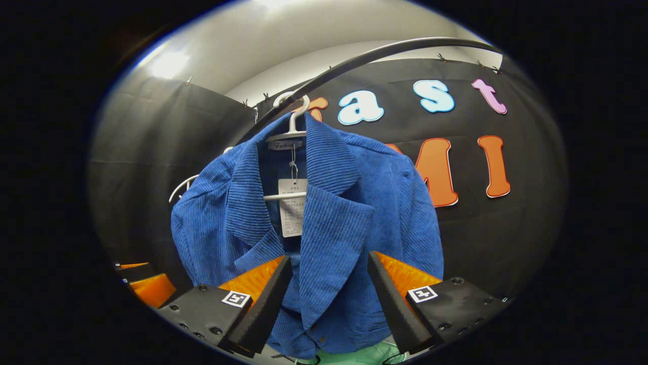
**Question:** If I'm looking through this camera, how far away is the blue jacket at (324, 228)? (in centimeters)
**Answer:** Approximately 17.3 centimeters.

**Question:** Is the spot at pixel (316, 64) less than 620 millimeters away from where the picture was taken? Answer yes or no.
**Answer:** no

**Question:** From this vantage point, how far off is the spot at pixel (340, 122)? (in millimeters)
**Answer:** Looks like 795 millimeters.

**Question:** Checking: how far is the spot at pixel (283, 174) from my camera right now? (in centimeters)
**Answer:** The depth is 24.6 centimeters.

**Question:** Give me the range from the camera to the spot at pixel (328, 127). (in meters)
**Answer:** Estimated at 0.220 meters.

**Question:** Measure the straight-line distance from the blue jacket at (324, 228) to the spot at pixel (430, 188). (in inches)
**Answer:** About 23.9 inches, straight-line.

